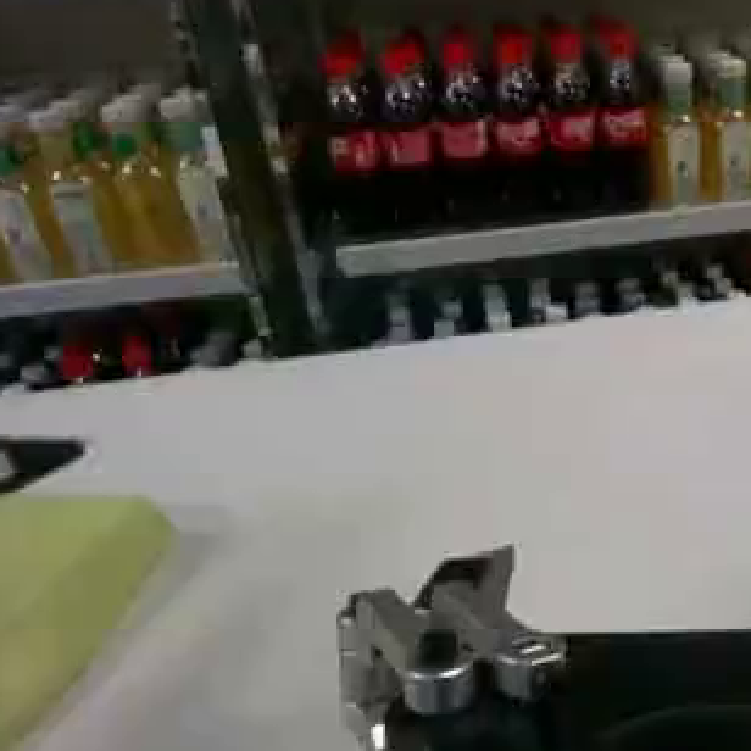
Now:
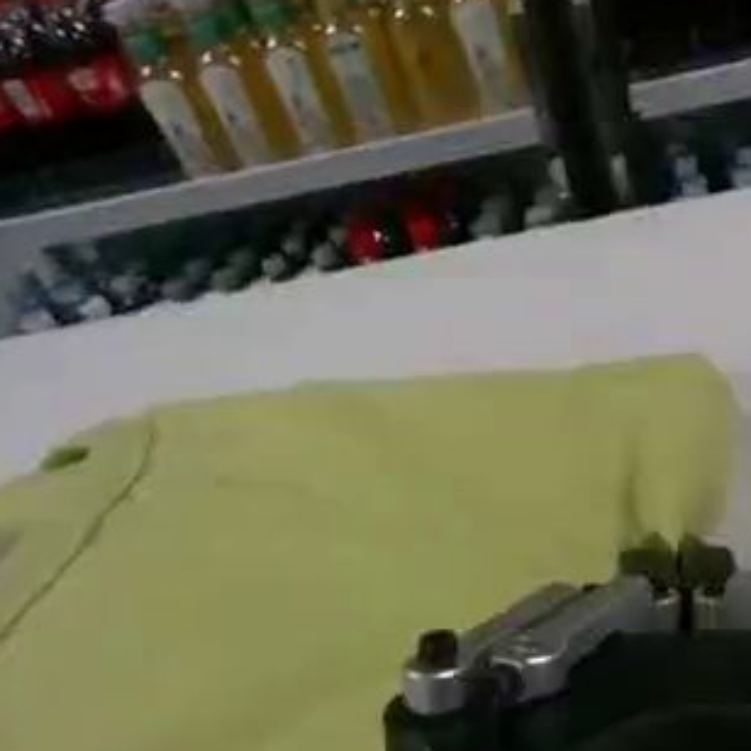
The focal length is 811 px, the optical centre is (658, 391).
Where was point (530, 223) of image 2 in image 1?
[245, 355]
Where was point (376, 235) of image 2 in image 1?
[95, 357]
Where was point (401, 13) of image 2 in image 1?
[128, 170]
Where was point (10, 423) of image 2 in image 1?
out of view
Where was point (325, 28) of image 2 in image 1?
[51, 175]
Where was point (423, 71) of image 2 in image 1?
[148, 221]
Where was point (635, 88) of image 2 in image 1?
[340, 251]
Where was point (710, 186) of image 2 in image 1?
[414, 333]
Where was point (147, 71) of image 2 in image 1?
out of view
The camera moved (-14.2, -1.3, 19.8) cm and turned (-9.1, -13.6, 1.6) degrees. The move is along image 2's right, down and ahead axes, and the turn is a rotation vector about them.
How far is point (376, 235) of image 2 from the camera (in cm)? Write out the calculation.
In image 1: (95, 357)
Lens distortion: too large to triangulate
Depth ≈ 99.3 cm
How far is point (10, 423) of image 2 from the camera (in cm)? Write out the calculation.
In image 1: out of view, so can't triangulate
Depth ≈ 37.9 cm
